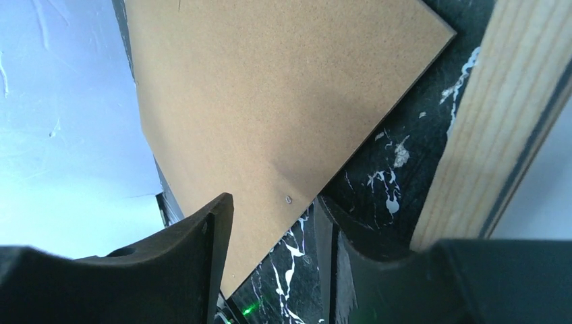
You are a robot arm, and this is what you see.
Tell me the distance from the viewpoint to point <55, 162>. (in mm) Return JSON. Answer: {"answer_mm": 447}
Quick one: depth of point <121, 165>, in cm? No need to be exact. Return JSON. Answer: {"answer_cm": 51}
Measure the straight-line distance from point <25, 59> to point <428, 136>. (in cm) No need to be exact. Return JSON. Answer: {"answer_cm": 49}
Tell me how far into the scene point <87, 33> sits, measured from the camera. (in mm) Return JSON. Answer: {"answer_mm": 398}
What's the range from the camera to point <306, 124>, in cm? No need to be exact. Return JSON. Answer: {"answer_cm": 14}
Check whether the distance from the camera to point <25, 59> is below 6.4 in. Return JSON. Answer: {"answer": false}
